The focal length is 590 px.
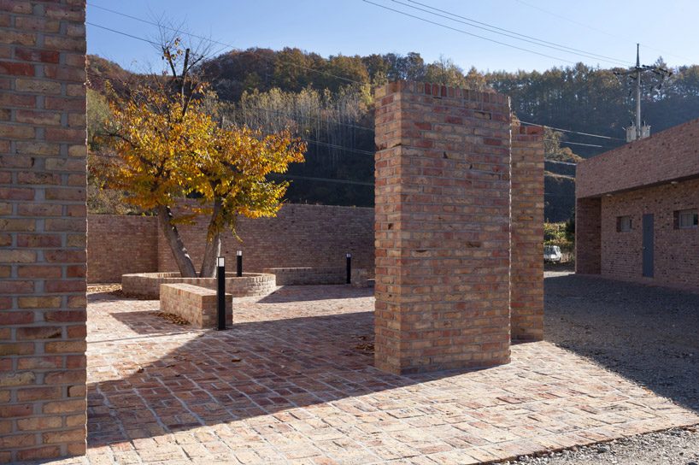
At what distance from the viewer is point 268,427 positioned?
13.4 ft

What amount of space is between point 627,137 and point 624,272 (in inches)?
495

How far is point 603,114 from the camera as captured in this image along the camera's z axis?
58.7 meters

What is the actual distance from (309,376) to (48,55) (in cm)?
354

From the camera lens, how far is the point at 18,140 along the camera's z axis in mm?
3346

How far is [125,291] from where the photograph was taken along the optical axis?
14.9 m

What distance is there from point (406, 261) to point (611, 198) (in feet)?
66.6

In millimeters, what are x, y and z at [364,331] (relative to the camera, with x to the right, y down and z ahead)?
(219, 1447, 8625)

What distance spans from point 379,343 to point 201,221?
15.4 meters

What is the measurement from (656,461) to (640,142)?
18.6 meters

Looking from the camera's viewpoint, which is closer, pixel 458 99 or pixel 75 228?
pixel 75 228

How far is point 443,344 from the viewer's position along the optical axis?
233 inches

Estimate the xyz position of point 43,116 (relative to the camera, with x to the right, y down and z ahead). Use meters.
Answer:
(-1.76, -0.67, 3.38)

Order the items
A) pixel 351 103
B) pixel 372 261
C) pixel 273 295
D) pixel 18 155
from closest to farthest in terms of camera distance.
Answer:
pixel 18 155, pixel 273 295, pixel 372 261, pixel 351 103

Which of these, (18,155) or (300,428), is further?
(300,428)

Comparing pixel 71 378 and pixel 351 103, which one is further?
pixel 351 103

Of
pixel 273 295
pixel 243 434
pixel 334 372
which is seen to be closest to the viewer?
pixel 243 434

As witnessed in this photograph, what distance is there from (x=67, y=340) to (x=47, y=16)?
188cm

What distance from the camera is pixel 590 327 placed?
9.83 meters

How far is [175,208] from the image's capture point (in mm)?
19844

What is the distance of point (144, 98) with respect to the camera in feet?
56.9

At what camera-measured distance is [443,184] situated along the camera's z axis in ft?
19.5

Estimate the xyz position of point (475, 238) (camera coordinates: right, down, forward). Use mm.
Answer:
(1318, 58, 6152)
